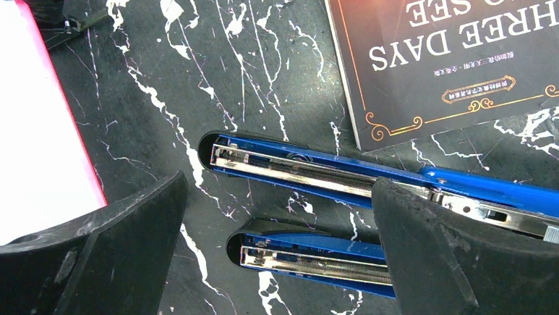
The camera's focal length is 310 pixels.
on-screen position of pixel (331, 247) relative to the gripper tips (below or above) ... below
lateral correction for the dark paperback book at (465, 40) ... right
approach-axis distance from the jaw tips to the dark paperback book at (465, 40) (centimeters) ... 7.3
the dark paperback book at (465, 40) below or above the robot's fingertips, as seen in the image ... above
